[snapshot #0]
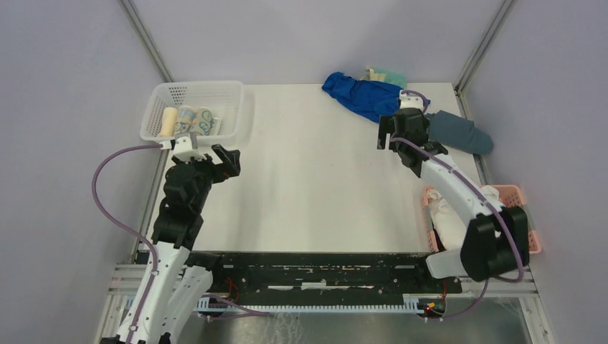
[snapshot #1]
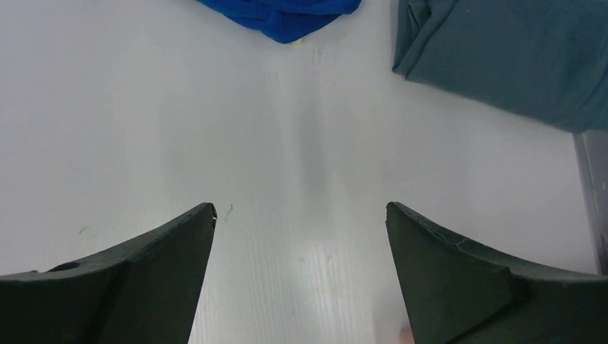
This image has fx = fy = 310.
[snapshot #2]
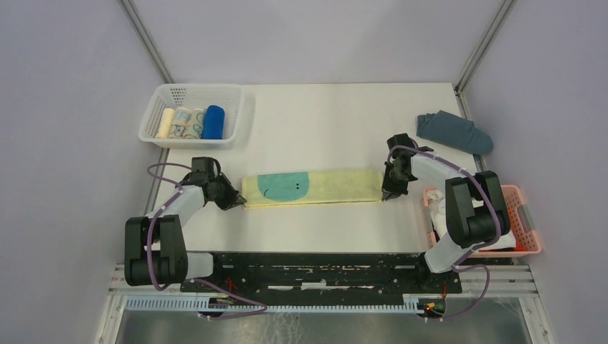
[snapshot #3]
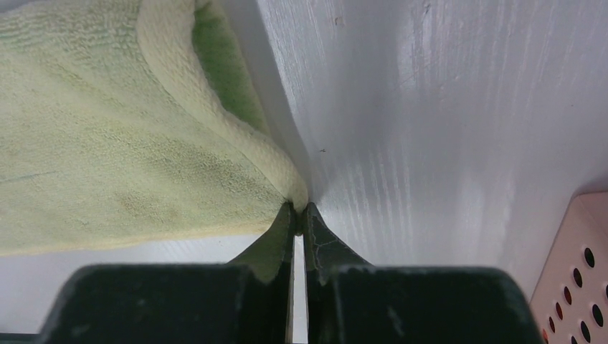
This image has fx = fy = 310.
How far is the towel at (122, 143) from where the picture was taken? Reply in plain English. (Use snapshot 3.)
Looks like 5.2 inches.
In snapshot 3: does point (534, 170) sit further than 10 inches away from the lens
nope
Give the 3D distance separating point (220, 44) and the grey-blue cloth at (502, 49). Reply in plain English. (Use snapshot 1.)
Somewhere around 10.3 inches.
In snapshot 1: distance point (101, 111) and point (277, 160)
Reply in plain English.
It's about 6.9 inches.
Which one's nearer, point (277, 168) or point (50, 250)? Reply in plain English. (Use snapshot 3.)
Point (277, 168), by the look of it.
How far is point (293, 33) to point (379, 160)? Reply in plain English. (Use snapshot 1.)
Close to 5.9 inches.
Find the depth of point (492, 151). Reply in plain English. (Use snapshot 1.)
Somewhere near 12.5 inches.
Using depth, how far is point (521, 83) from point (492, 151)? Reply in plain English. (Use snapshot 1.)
Approximately 2.8 inches.
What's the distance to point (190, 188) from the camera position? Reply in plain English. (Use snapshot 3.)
5.8 inches or so.
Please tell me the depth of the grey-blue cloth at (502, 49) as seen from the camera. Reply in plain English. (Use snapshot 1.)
10.8 inches, roughly.
